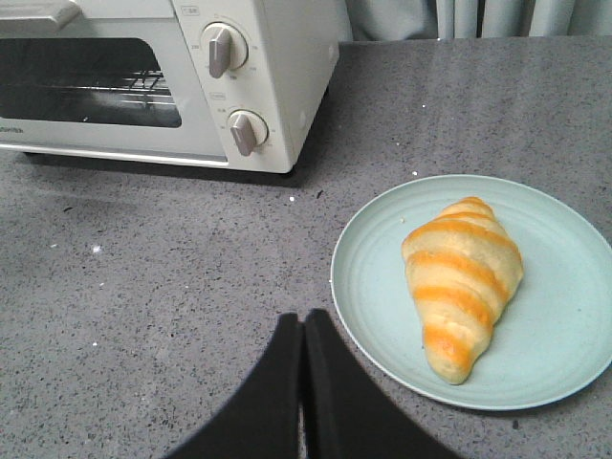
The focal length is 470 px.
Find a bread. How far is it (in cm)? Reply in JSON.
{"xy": [462, 258], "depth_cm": 31.7}
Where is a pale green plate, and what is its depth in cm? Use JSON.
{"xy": [551, 346], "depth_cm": 31.4}
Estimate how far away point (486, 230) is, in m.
0.33
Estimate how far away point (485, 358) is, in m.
0.32
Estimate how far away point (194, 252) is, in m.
0.42
